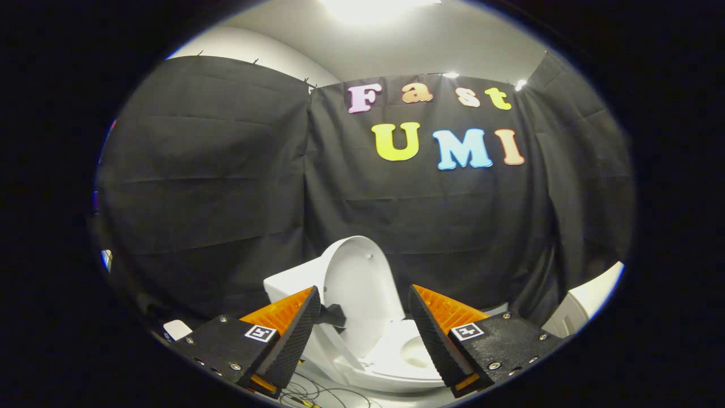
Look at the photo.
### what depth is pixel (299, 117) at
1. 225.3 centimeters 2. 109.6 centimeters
2.

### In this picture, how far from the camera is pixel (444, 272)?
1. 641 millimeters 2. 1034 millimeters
2.

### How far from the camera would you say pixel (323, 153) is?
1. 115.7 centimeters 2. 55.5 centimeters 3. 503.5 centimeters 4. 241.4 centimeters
1.

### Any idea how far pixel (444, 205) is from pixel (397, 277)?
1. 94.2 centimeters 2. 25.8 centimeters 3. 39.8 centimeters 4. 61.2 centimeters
4.

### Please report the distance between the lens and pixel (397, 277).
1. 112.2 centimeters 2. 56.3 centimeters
1.

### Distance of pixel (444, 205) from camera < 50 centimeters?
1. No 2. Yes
1.

